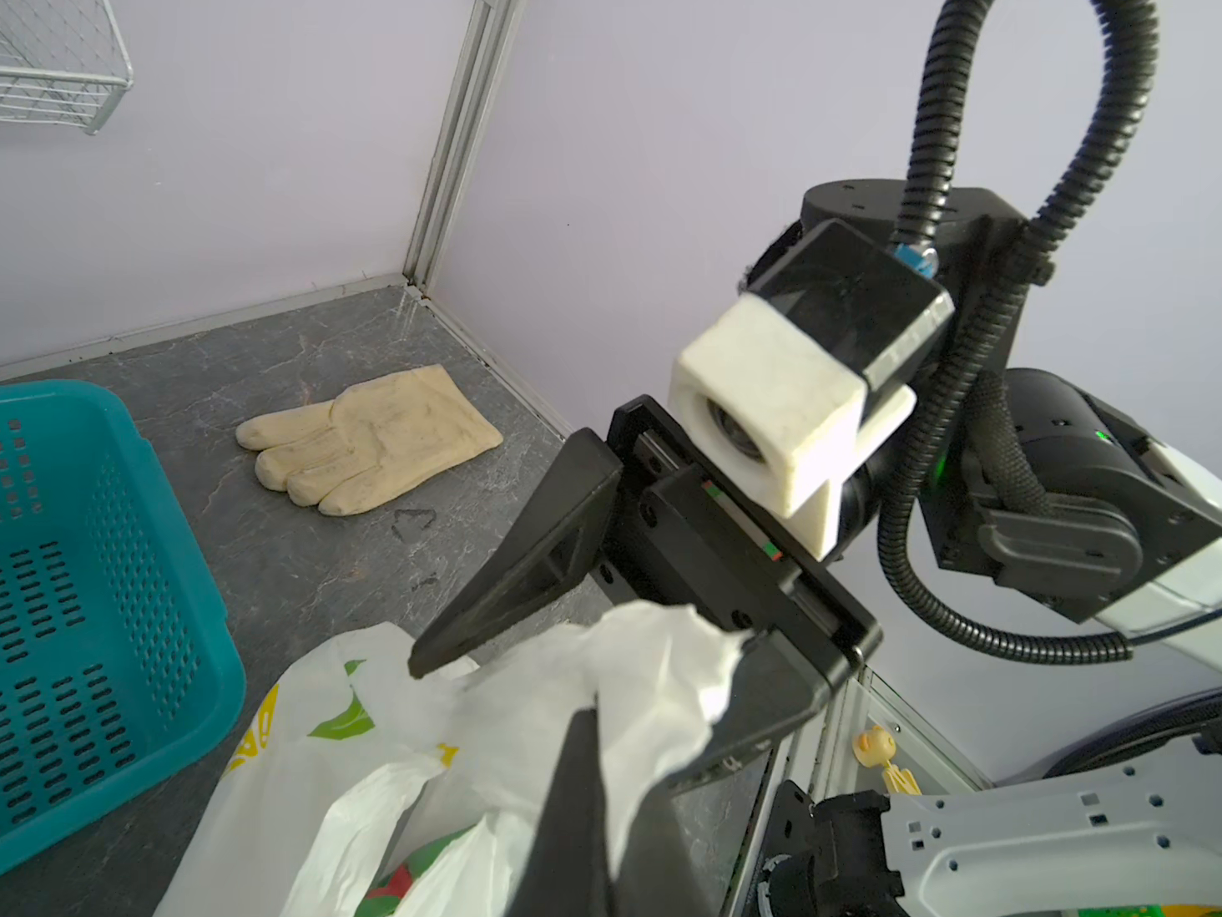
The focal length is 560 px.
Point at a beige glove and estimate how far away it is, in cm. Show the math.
Position in the image: (348, 451)
Edge pixels: (260, 480), (475, 410)
Size in pixels = √((475 - 260)² + (480 - 410)²) = 226 px
Physical size ≈ 24.1 cm
Distance = focal length · physical size / size in pixels = 560 · 24.1 / 226 = 59.7 cm
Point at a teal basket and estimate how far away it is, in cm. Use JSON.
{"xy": [14, 673], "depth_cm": 35.4}
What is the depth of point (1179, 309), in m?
0.469
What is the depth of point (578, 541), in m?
0.180
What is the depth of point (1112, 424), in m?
0.228
